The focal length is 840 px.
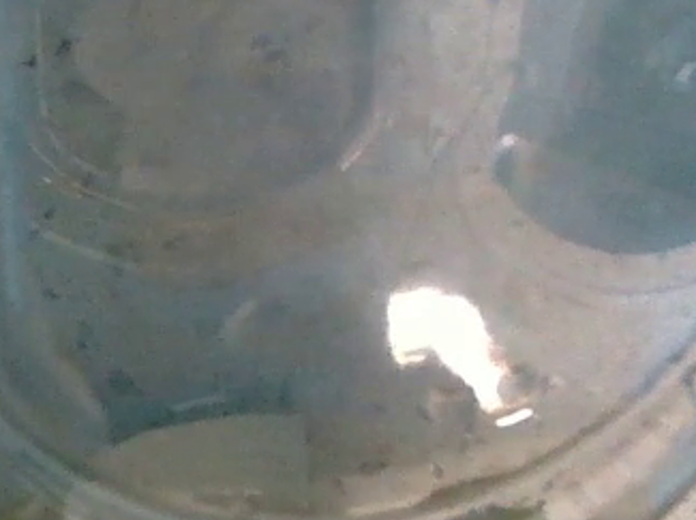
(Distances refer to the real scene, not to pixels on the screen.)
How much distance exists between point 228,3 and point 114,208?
2.6 cm

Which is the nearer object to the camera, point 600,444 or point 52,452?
point 52,452

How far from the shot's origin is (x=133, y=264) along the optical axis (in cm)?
9.3

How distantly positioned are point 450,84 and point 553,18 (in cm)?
1.5

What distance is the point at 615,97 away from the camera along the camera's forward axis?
104 millimetres

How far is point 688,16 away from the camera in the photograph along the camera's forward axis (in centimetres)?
10.5

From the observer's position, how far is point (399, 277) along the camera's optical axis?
0.325 ft

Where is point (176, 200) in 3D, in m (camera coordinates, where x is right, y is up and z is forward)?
(-0.019, 0.007, 0.093)

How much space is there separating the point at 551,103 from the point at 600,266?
0.068ft

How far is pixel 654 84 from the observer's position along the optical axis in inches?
4.13

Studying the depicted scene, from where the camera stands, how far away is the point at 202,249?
0.311ft

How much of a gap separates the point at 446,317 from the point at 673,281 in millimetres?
30

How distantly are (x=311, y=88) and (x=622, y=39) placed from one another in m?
0.038

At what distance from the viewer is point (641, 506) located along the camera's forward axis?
0.370 feet

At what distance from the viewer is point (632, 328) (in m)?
0.108

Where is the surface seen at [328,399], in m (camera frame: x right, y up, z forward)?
(-0.002, -0.016, 0.099)

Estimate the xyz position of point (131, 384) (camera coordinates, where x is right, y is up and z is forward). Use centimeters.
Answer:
(-2.5, -1.4, 9.3)

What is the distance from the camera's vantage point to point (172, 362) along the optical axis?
0.094m

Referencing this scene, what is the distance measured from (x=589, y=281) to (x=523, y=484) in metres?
0.026
